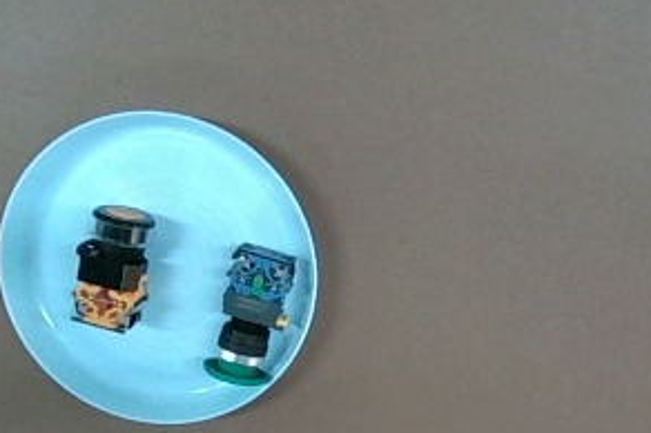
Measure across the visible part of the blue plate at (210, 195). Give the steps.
Actual span ~ 18.6 cm
Opposite edges: (50, 374), (265, 159)
Span in the image = sqrt((265 - 50)**2 + (374 - 159)**2) = 304 px
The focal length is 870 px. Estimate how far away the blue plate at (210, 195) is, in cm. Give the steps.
Distance from the camera = focal length * actual span / span in the image = 870 * 18.6 / 304 = 53.2 cm
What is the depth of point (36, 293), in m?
0.519
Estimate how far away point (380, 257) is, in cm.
52.1
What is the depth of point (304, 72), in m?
0.494
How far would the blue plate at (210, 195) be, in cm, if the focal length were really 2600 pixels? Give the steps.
Distance from the camera = focal length * actual span / span in the image = 2600 * 18.6 / 304 = 159.1 cm
